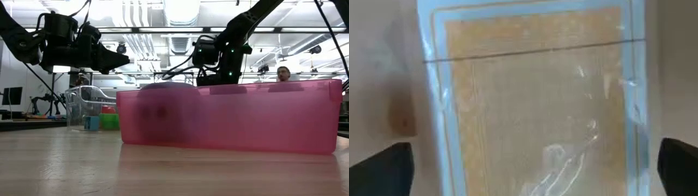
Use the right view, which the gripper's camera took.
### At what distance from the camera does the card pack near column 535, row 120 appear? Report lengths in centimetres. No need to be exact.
Approximately 11 cm.

